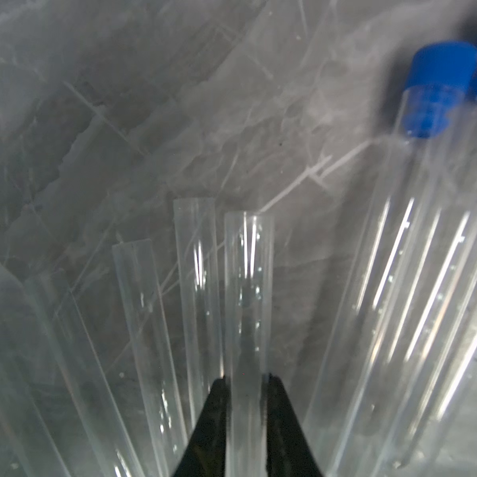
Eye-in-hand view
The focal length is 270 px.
Is the blue stopper seen at [443, 65] still farther away than 2 inches along the line the tool tip is pointing?
No.
The blue stopper seen at [443, 65] is to the right of the end effector, true?
Yes.
Work out how far left or right the test tube seen at [249, 229] is from the claw. Answer in inches. Leave out the unit. Use signs: + is right.
-0.1
how far till the fingertips are even with the test tube seen at [249, 229]
Answer in inches. Leave out the unit.
1.2
Vertically, in the gripper's view, how far is the test tube seen at [249, 229] from the jaws' center line in inches? Leave out the unit. Use signs: + is up.
1.8
